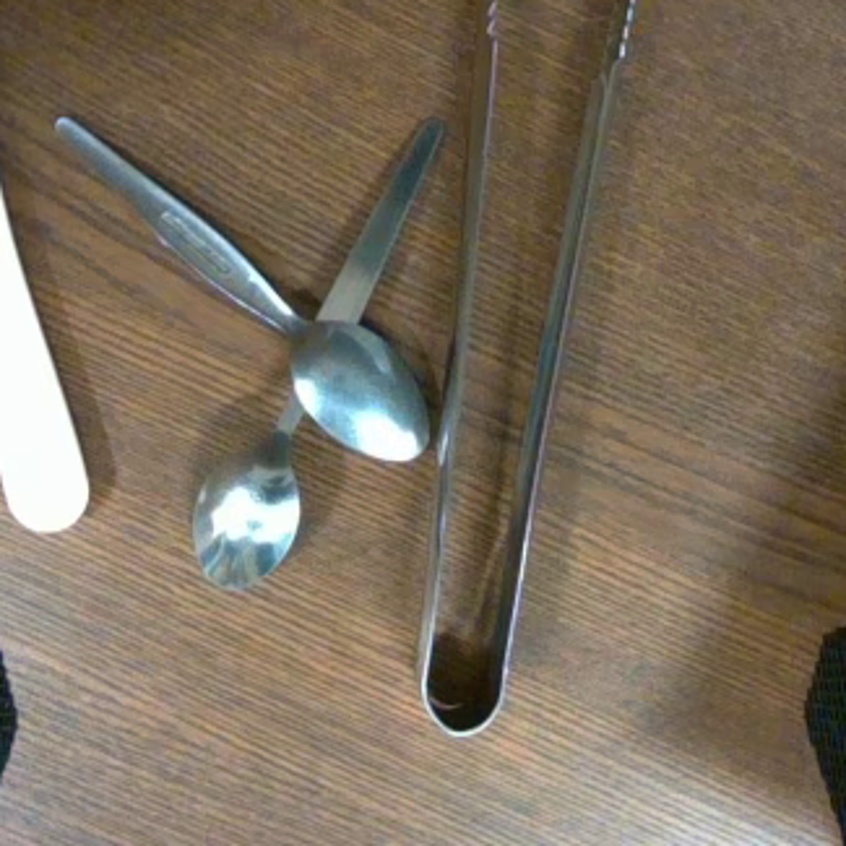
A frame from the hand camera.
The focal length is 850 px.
### Seen from the camera, to align the gripper with the long metal handle at pixel x=186, y=232, should I move the gripper left or right?
left

### Would denying that the slim metal utensil handle at pixel x=462, y=717 is to the right of the long metal handle at pixel x=186, y=232 be a mistake?
yes

